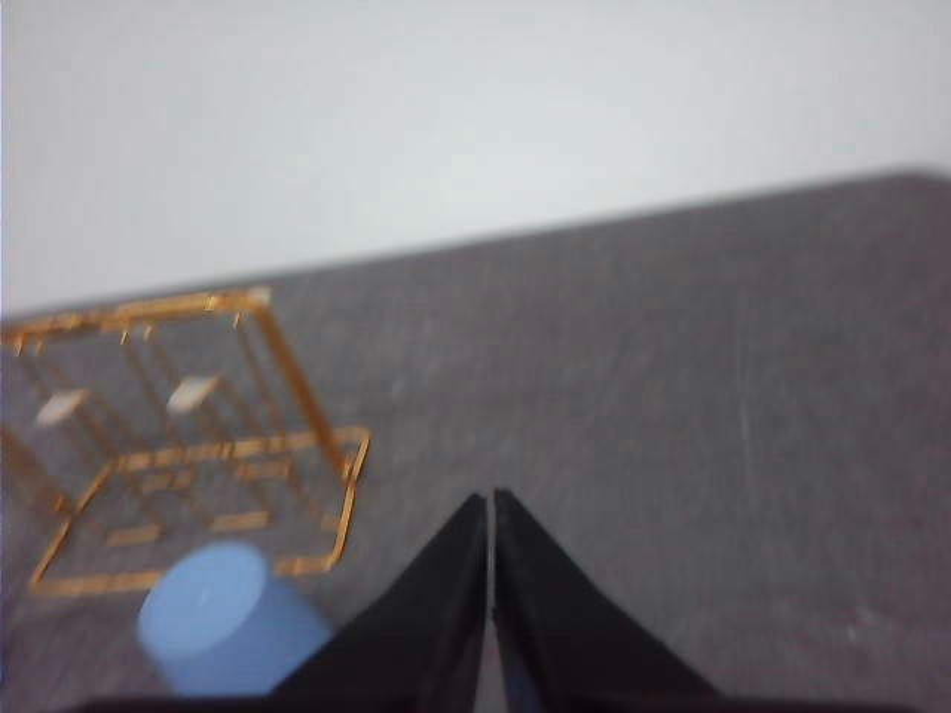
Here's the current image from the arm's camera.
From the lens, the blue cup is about 28.3 cm away.
